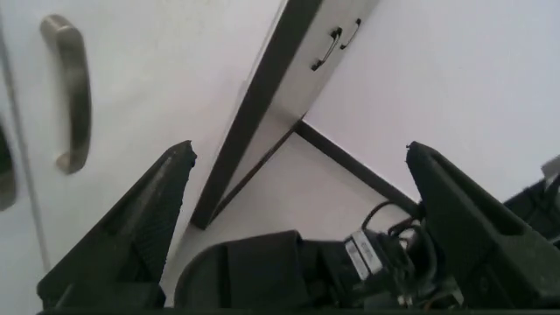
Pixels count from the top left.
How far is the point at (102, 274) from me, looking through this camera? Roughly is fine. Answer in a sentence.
Along the camera's viewing axis, the point at (102, 274) is 0.07 m out.
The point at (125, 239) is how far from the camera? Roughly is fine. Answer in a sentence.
From the viewpoint of this photo, the point at (125, 239) is 0.07 m away.
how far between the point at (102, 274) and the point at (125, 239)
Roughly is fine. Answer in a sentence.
The direct distance between the point at (102, 274) and the point at (125, 239) works out to 0.01 m.
